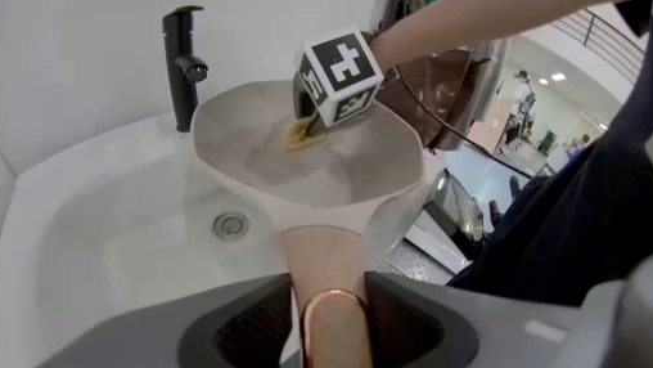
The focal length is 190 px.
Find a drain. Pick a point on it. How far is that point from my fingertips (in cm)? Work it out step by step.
Where the fingertips would meet: pixel (333, 272), depth ~ 11.0 cm
Drain: pixel (230, 227), depth ~ 32.1 cm
Ahead = object depth - fingertip depth = 32.1 - 11.0 = 21.1 cm
Right of the fingertips ~ -16.5 cm
Down from the fingertips ~ 2.5 cm
Total distance = sqrt(ahead**2 + right**2 + down**2) = sqrt(21.1**2 + (-16.5)**2 + 2.5**2) = 26.9 cm
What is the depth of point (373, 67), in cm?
17.9
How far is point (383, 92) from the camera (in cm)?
50.8
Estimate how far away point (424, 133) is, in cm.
48.9
